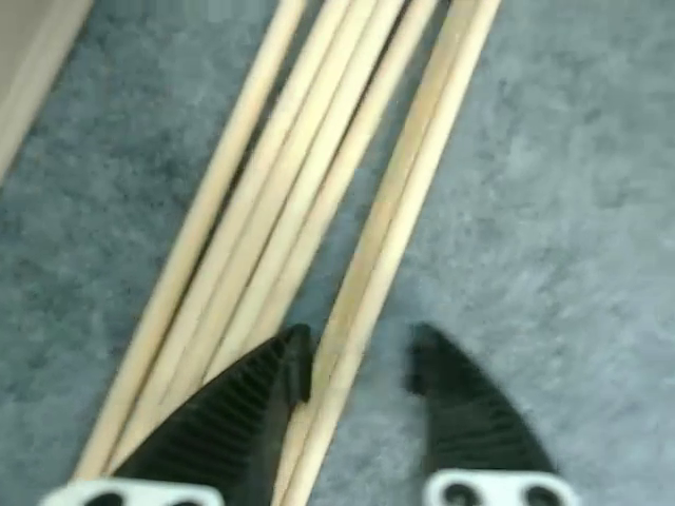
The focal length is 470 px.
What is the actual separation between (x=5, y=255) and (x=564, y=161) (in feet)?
0.467

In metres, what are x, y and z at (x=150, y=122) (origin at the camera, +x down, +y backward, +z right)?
(-0.032, -0.117, -0.049)

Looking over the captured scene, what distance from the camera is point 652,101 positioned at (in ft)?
0.414

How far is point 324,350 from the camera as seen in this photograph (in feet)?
0.395

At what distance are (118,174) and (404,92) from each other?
2.92 inches

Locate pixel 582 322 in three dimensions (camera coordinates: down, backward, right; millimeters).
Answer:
(18, -126, 62)

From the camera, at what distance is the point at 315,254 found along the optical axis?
0.121 meters

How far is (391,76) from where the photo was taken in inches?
4.74

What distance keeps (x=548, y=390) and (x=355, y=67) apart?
0.318 ft

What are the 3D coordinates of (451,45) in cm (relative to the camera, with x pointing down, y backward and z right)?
(-5.3, -12.1, 2.6)

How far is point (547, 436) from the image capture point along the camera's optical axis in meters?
0.126

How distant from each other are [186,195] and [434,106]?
0.066 metres

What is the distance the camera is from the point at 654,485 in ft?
0.421

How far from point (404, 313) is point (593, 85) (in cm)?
7.7

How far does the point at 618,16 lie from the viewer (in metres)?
0.125

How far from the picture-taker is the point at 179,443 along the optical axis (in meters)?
0.085

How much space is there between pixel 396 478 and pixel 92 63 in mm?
128

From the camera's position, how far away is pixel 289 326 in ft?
0.398
